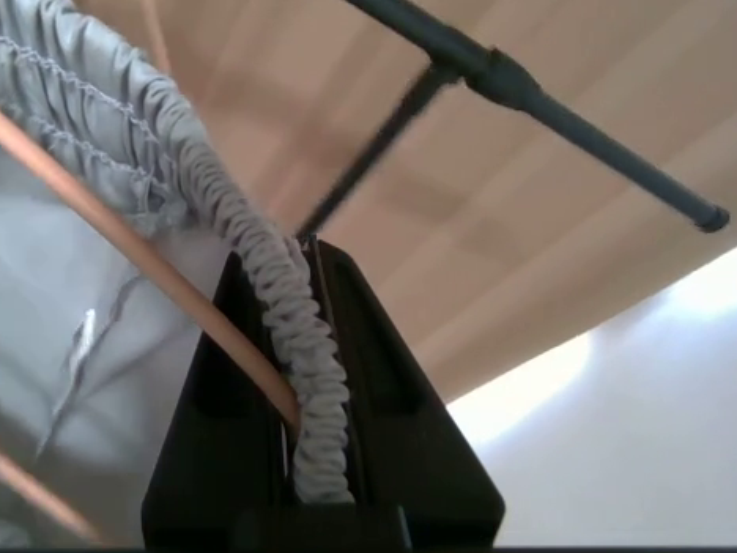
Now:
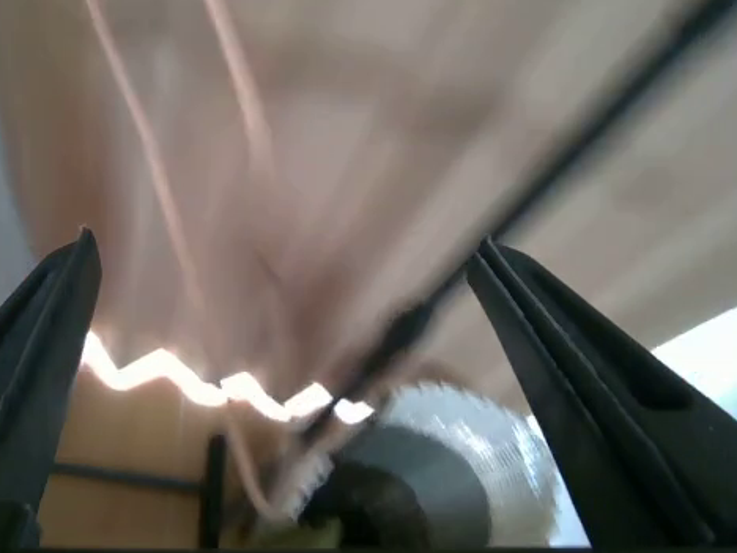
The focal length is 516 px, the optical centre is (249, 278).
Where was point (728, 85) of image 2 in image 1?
[542, 163]
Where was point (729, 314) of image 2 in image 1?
[543, 346]
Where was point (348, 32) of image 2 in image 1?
[264, 65]
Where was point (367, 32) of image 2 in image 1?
[278, 68]
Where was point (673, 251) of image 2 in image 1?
[505, 288]
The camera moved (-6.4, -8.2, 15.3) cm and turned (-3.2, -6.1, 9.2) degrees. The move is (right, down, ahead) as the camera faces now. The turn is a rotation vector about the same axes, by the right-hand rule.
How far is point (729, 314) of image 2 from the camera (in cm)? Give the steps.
Same point in image 1: (543, 346)
Lens distortion: too large to triangulate
Depth by eye ~ 83.5 cm
